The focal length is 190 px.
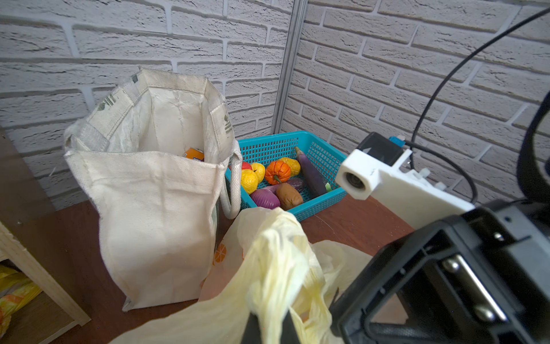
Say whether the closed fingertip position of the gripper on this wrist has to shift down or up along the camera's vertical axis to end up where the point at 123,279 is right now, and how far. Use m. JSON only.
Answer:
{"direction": "down", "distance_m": 0.068}

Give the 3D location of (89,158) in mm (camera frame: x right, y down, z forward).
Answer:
(-153, -16, 163)

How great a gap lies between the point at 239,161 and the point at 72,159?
0.490ft

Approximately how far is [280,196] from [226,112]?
0.227m

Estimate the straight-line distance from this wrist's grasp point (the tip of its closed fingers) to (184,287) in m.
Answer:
0.272

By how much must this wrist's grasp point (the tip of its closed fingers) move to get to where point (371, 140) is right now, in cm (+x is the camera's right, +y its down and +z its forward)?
(9.4, -8.4, 8.3)

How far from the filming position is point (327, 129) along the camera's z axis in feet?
2.407

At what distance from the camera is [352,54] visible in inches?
23.43

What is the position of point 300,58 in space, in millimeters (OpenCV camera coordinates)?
(111, -414, 707)

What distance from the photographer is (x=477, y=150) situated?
0.490m

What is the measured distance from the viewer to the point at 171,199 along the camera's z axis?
212mm

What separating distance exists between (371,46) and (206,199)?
0.627m

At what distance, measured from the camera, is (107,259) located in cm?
21.8

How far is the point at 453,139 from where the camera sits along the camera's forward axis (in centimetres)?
51.3

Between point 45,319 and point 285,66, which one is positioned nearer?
point 45,319

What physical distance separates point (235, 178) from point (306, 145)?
453mm

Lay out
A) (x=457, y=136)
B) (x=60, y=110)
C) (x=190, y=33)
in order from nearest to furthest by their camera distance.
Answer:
(x=60, y=110), (x=190, y=33), (x=457, y=136)

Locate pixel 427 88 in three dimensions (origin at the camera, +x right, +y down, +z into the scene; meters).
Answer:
(0.415, -0.224, 0.510)

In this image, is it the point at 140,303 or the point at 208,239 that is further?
the point at 140,303

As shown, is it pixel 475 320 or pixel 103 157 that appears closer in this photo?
pixel 475 320

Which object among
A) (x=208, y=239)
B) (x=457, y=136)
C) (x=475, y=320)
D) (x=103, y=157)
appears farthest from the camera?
(x=457, y=136)

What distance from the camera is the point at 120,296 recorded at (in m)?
0.308

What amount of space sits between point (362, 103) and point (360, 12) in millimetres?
230

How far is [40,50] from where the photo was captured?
0.307 m

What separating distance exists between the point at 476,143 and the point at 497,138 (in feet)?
0.112

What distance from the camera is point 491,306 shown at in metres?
0.092

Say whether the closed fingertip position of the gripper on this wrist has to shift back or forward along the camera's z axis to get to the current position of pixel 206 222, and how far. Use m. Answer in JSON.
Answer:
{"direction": "forward", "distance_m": 0.135}
